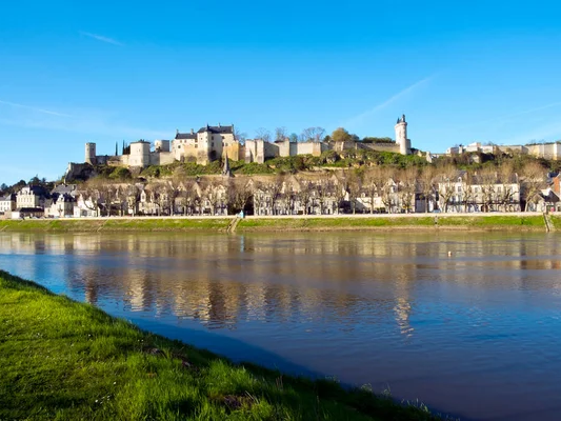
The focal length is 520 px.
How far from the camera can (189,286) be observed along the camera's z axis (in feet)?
68.3

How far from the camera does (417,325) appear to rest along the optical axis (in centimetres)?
1378

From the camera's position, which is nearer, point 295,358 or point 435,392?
point 435,392

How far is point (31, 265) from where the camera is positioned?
97.7 feet

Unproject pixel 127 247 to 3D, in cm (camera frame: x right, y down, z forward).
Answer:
(-1261, 309, 4277)

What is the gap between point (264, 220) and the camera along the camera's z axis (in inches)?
2709

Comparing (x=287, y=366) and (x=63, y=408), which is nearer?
(x=63, y=408)

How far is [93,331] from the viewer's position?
940cm

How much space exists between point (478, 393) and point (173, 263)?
22818 mm

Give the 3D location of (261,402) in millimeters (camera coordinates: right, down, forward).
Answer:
(-216, 2187, 5898)

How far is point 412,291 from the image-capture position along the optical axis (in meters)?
19.3

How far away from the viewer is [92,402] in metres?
5.82

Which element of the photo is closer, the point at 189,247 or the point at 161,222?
the point at 189,247

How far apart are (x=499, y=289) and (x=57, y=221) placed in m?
72.0

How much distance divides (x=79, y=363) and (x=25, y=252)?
36.7 metres

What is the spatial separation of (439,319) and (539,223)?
49.1 m

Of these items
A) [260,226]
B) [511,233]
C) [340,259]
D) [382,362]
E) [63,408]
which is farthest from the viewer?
[260,226]

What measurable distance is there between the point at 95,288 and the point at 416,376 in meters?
14.8

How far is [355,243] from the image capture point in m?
43.4

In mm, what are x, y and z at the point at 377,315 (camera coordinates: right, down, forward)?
(2801, 3032, 15000)

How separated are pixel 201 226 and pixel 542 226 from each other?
4093 cm

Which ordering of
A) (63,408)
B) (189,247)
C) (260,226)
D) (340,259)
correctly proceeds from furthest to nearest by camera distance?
(260,226) > (189,247) > (340,259) > (63,408)

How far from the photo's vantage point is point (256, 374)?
8764 millimetres
